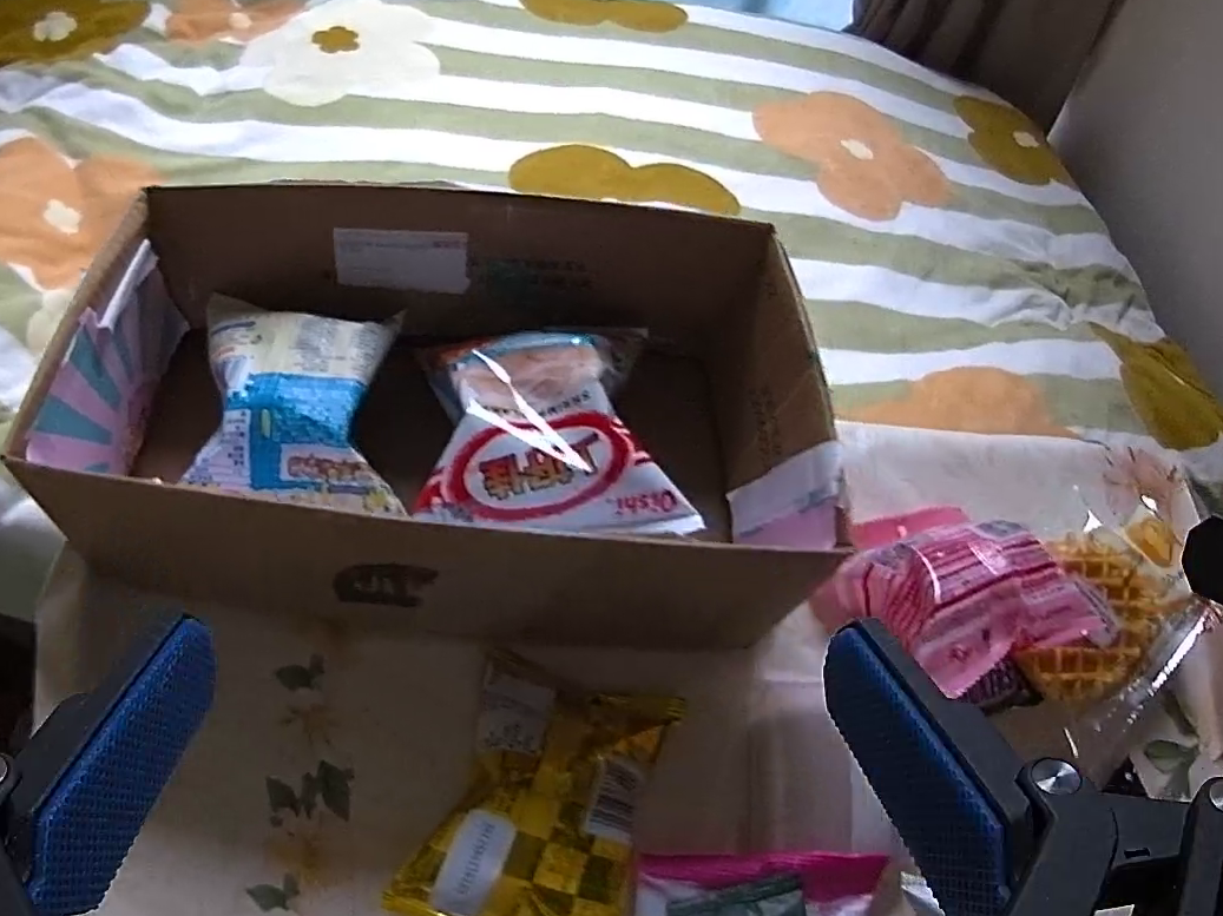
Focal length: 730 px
1. would the cardboard box at (729, 402) be more than 37 cm across
Return a boolean.
False
2. Quick one: the yellow packet at (525, 876) or the cardboard box at (729, 402), which is farther out from the camera?
cardboard box
3. Please estimate how far the yellow packet at (525, 876) lies from the cardboard box at (729, 402). I need it in centimetres.
24.4
